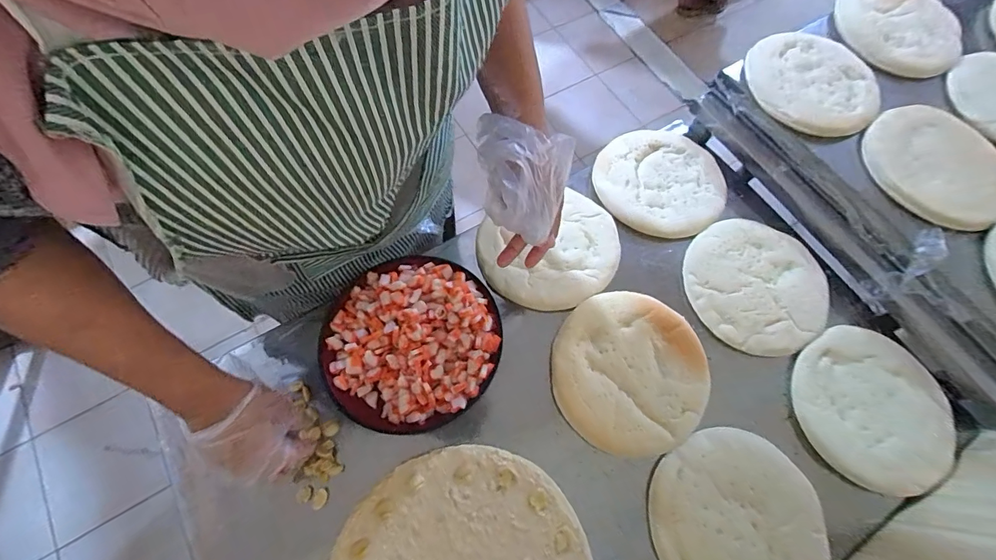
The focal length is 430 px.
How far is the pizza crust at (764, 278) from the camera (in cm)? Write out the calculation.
Edges: (683, 287), (828, 287)
Real span ≈ 20.2 cm
Span in the image = 828 − 683 = 145 px
Depth = focal length × real span ÷ span in the image = 430 × 20.2 ÷ 145 = 59.9 cm
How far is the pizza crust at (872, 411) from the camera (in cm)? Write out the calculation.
Edges: (872, 330), (873, 492)
Real span ≈ 20.2 cm
Span in the image = √((873 − 872)² + (492 − 330)²) = 162 px
Depth = focal length × real span ÷ span in the image = 430 × 20.2 ÷ 162 = 53.6 cm
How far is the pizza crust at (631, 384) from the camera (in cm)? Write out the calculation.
Edges: (630, 291), (630, 457)
Real span ≈ 21.0 cm
Span in the image = 457 − 291 = 166 px
Depth = focal length × real span ÷ span in the image = 430 × 21.0 ÷ 166 = 54.4 cm
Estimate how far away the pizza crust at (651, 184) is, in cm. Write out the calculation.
Edges: (592, 184), (726, 184)
Real span ≈ 20.9 cm
Span in the image = 726 − 592 = 134 px
Depth = focal length × real span ÷ span in the image = 430 × 20.9 ÷ 134 = 67.1 cm
